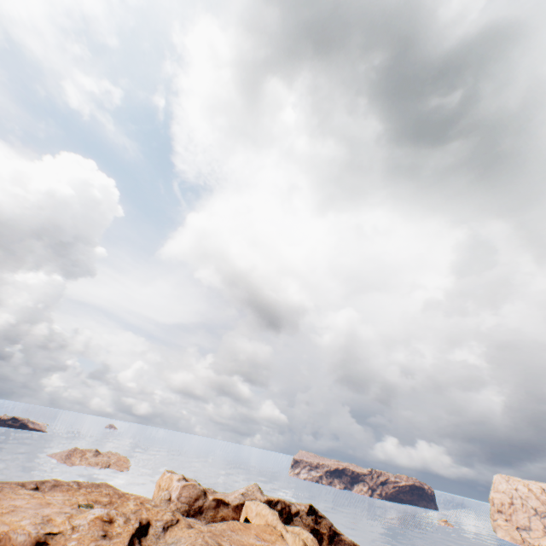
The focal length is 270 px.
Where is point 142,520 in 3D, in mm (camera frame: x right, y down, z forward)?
(-16114, 30695, 33812)

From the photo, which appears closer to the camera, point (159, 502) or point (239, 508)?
point (159, 502)

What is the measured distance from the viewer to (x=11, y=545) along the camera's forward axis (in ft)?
78.2

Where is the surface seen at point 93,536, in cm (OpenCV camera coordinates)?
(-1827, 2678, 2778)

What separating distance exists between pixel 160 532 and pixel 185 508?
24.4 metres

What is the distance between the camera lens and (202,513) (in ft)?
177

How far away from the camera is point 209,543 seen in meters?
28.7

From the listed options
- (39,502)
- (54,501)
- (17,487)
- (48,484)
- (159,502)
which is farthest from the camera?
(159,502)

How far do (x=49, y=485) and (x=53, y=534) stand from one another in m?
25.9

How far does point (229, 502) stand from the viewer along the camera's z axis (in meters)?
57.6

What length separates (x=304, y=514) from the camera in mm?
64875

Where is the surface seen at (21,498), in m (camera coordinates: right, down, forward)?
(-30.54, 27.43, 33.19)

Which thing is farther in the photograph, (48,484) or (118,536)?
(48,484)

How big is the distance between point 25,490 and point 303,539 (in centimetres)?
4391

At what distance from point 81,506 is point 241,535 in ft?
83.2

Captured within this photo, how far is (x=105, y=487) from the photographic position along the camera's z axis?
179 ft

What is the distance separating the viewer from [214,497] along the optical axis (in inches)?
2229

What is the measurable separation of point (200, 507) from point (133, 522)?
28324mm

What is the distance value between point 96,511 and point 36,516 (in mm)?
5677

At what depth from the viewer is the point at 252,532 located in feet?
142

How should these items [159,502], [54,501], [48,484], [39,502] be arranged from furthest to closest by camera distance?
1. [159,502]
2. [48,484]
3. [54,501]
4. [39,502]

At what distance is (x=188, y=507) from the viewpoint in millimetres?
53656

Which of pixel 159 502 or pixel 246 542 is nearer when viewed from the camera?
pixel 246 542
